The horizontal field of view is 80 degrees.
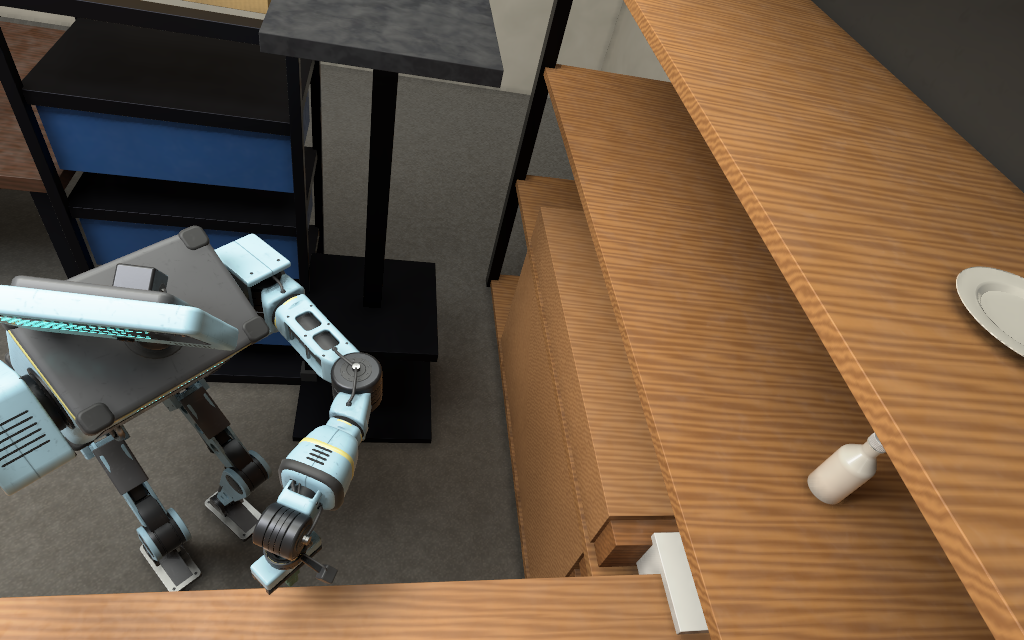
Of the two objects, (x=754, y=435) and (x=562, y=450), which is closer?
(x=754, y=435)

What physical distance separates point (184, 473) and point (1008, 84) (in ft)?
7.97

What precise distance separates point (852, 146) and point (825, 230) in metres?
0.33

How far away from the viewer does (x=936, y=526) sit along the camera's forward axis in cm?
58.9

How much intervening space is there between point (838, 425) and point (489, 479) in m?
1.30

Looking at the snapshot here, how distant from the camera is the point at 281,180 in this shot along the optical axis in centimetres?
173.4

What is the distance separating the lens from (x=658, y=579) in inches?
52.54

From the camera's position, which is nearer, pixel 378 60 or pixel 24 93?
pixel 378 60

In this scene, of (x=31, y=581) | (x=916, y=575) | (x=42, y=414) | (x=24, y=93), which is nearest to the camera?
(x=42, y=414)

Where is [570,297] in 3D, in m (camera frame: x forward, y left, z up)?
(1.864, -0.180, 0.069)

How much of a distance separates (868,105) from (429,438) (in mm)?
1721

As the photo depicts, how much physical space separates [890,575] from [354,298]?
163.9 cm

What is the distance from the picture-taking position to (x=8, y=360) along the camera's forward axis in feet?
4.10

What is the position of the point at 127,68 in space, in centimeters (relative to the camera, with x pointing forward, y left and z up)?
(160.0, 101.4, 66.3)

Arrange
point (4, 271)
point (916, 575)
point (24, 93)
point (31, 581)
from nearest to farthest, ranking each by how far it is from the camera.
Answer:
point (916, 575), point (24, 93), point (31, 581), point (4, 271)

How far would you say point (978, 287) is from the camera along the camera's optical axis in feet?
2.75

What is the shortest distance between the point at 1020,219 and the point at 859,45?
710 millimetres

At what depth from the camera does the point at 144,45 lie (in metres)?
1.69

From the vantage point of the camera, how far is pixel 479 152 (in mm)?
3750

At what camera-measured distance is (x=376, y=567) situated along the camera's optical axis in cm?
196.3

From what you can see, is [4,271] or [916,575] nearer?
[916,575]

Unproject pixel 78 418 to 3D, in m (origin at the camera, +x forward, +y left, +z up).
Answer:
(0.971, 0.694, -0.158)

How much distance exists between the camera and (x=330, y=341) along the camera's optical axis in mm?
1219
